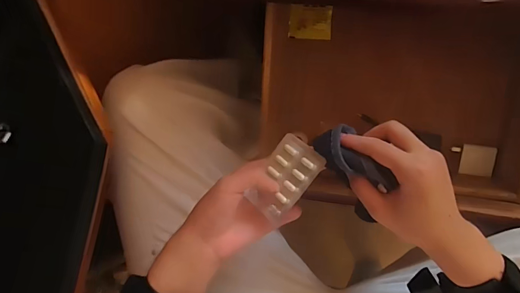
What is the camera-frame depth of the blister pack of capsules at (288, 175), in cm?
33.9
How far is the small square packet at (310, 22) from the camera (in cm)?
56.3
